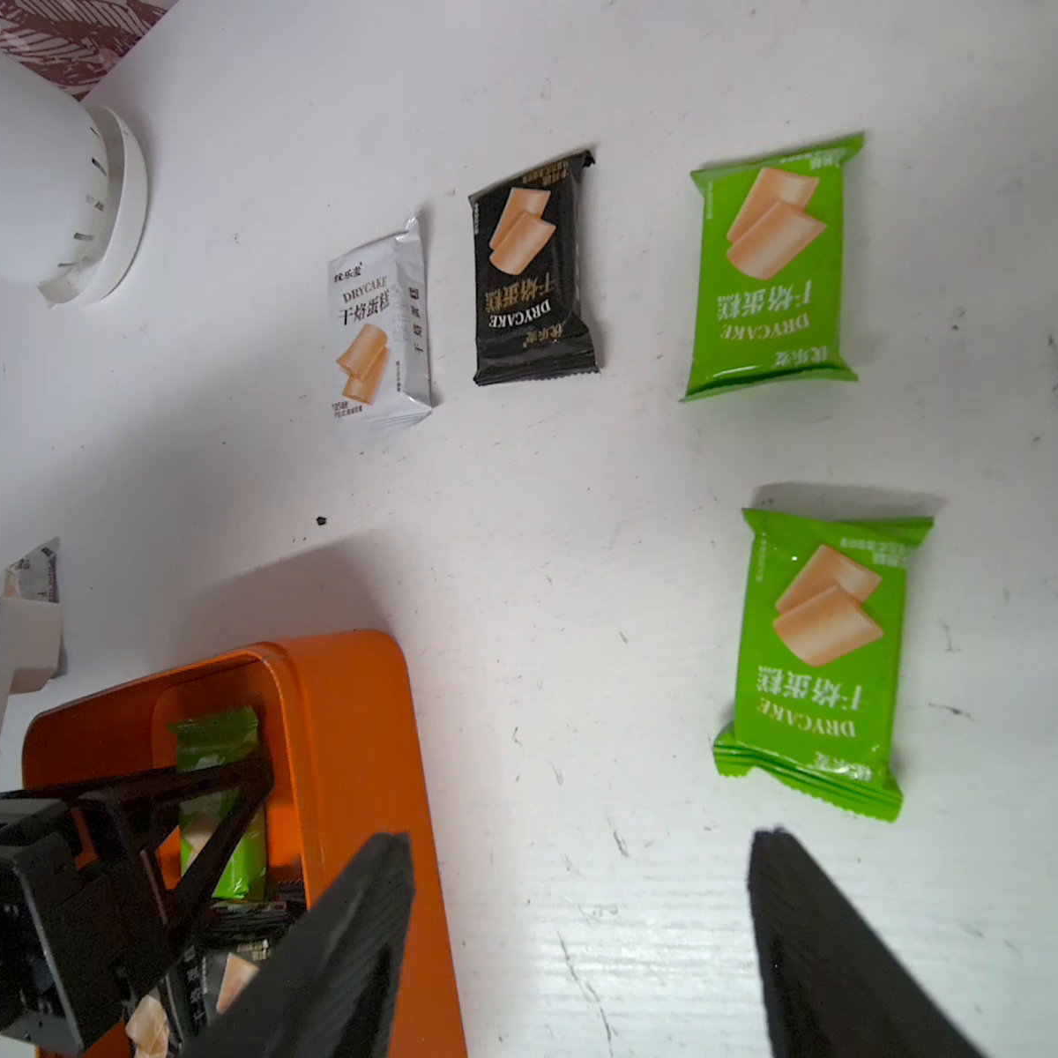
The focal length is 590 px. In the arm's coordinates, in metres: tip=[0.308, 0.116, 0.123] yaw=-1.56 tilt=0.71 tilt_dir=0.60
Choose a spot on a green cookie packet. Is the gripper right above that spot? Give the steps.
Green cookie packet: pixel (769, 299)
Spot straight below the gripper: (718, 731)
Error right in the image ≈ 0.019 m
Error up in the image ≈ 0.127 m
Image right, in the arm's axes = (cos(yaw), sin(yaw)) = (cos(-1.56), sin(-1.56)) = (0.011, -1.000)
Image up, in the arm's axes = (-sin(yaw), cos(yaw)) = (1.000, 0.011)
Move = error right × image right + error up × image up = 0.019 × (0.011, -1.000) + 0.127 × (1.000, 0.011) = (0.127, -0.018) m
Goal = tip + move = (0.308, 0.116) + (0.127, -0.018) = (0.435, 0.098) m
Length of the move = √(0.127² + (-0.018)²) = 0.128 m
Lined up (within 0.02 m)? 0.128 ≥ 0.02, so no
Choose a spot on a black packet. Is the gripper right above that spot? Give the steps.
Black packet: pixel (533, 336)
Spot straight below the gripper: (718, 731)
Error right in the image ≈ -0.065 m
Error up in the image ≈ 0.130 m
Image right, in the arm's axes = (cos(yaw), sin(yaw)) = (cos(-1.56), sin(-1.56)) = (0.011, -1.000)
Image up, in the arm's axes = (-sin(yaw), cos(yaw)) = (1.000, 0.011)
Move = error right × image right + error up × image up = -0.065 × (0.011, -1.000) + 0.130 × (1.000, 0.011) = (0.129, 0.066) m
Goal = tip + move = (0.308, 0.116) + (0.129, 0.066) = (0.437, 0.182) m
Length of the move = √(0.129² + 0.066²) = 0.145 m
Lined up (within 0.02 m)? 0.145 ≥ 0.02, so no
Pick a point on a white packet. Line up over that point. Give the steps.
White packet: pixel (381, 328)
Spot straight below the gripper: (718, 731)
Error right in the image ≈ -0.140 m
Error up in the image ≈ 0.147 m
Image right, in the arm's axes = (cos(yaw), sin(yaw)) = (cos(-1.56), sin(-1.56)) = (0.011, -1.000)
Image up, in the arm's axes = (-sin(yaw), cos(yaw)) = (1.000, 0.011)
Move = error right × image right + error up × image up = -0.140 × (0.011, -1.000) + 0.147 × (1.000, 0.011) = (0.145, 0.142) m
Goal = tip + move = (0.308, 0.116) + (0.145, 0.142) = (0.453, 0.258) m
Length of the move = √(0.145² + 0.142²) = 0.203 m
Lined up already (within 0.02 m)? 0.203 ≥ 0.02, so no
